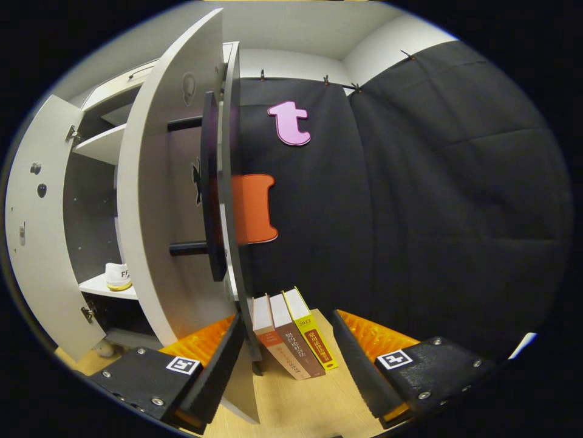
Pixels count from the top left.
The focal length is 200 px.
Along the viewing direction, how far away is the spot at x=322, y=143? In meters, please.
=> About 0.852m from the camera.
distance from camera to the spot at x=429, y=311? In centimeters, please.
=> Roughly 61.9cm from the viewpoint.
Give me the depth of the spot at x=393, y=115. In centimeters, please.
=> 74.3cm or so.
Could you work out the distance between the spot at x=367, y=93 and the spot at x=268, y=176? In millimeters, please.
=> Approximately 842mm.
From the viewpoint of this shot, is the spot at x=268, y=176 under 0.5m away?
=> No.
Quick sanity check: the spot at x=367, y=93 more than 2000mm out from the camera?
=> No.
